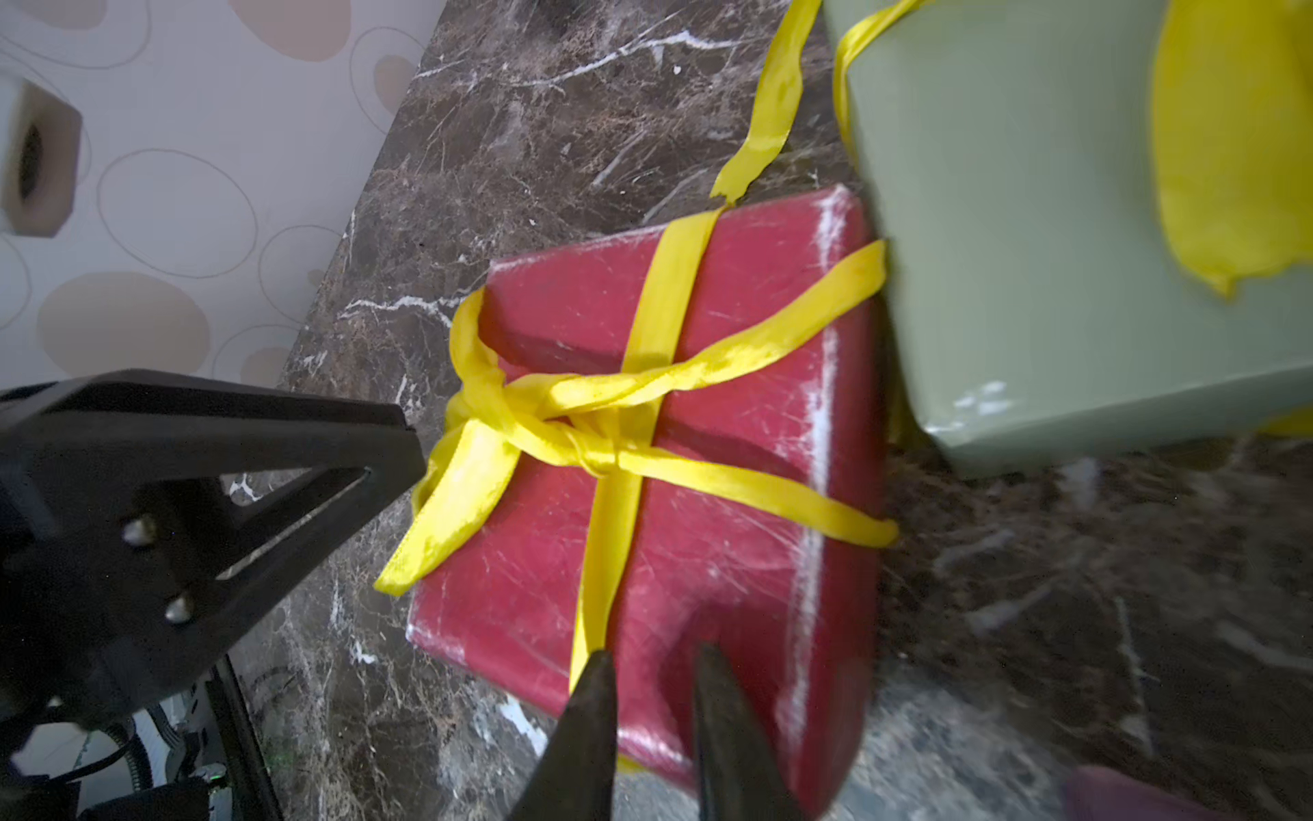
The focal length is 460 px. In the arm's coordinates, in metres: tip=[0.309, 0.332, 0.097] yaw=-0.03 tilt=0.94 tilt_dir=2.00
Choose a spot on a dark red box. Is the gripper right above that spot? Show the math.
Dark red box: pixel (740, 579)
Where the gripper would land: (677, 663)
Error right in the image ≈ 0.017 m
Error up in the image ≈ 0.017 m
Image right, in the arm's axes = (cos(yaw), sin(yaw)) = (cos(-0.03), sin(-0.03)) = (1.000, -0.030)
Image up, in the arm's axes = (-sin(yaw), cos(yaw)) = (0.030, 1.000)
Move = error right * image right + error up * image up = 0.017 * (1.000, -0.030) + 0.017 * (0.030, 1.000) = (0.018, 0.016) m
Target = tip + move = (0.309, 0.332) + (0.018, 0.016) = (0.327, 0.348) m
Distance to move = sqrt(0.018^2 + 0.016^2) = 0.024 m
Lined up (within 0.02 m)? 0.024 >= 0.02, so no
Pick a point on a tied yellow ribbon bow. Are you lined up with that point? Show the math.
Tied yellow ribbon bow: pixel (503, 420)
Where the gripper would land: (677, 663)
Error right in the image ≈ -0.040 m
Error up in the image ≈ 0.054 m
Image right, in the arm's axes = (cos(yaw), sin(yaw)) = (cos(-0.03), sin(-0.03)) = (1.000, -0.030)
Image up, in the arm's axes = (-sin(yaw), cos(yaw)) = (0.030, 1.000)
Move = error right * image right + error up * image up = -0.040 * (1.000, -0.030) + 0.054 * (0.030, 1.000) = (-0.038, 0.055) m
Target = tip + move = (0.309, 0.332) + (-0.038, 0.055) = (0.271, 0.387) m
Distance to move = sqrt((-0.038)^2 + 0.055^2) = 0.067 m
Lined up (within 0.02 m)? 0.067 >= 0.02, so no
